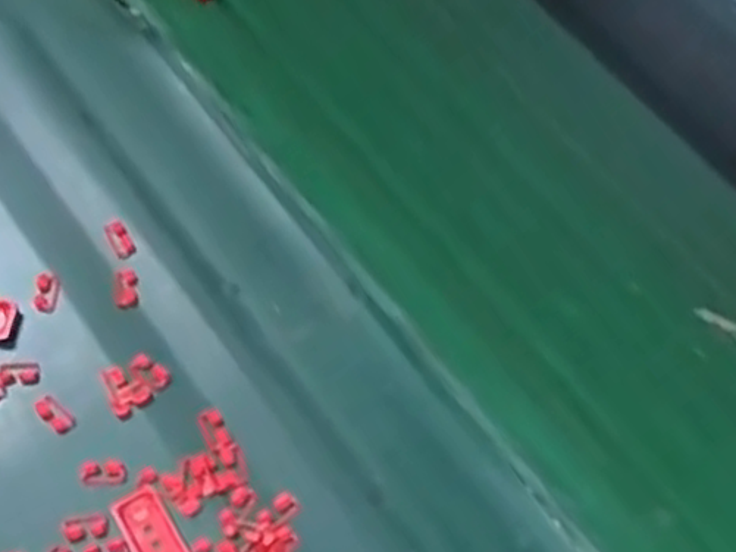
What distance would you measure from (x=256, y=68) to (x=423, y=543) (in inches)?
9.38

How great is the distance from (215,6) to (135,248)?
142 mm

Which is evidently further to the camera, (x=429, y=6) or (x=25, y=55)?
(x=429, y=6)

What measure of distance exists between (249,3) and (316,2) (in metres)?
0.04

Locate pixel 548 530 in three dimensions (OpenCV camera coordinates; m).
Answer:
(0.062, 0.089, 0.359)

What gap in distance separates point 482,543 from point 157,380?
129mm

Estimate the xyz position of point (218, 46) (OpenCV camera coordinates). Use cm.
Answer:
(-7.0, -10.7, 47.3)

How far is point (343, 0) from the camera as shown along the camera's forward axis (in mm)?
507

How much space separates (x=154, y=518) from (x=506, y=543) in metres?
0.12

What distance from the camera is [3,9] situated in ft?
1.47

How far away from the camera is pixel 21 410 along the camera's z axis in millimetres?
363

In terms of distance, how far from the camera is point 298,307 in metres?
0.39

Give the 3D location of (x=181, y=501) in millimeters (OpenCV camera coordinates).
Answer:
(-65, 78, 348)

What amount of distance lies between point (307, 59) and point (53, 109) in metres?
0.13

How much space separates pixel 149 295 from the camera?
1.270 feet

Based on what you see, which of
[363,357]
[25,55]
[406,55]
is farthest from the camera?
[406,55]

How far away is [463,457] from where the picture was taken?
37.0 centimetres

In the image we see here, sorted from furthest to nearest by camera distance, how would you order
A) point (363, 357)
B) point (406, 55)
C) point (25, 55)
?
1. point (406, 55)
2. point (25, 55)
3. point (363, 357)

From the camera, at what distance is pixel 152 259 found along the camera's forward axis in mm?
396

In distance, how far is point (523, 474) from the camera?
0.37 metres

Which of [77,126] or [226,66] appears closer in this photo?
[77,126]

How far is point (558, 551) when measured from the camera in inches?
13.96

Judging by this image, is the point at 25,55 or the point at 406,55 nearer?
the point at 25,55
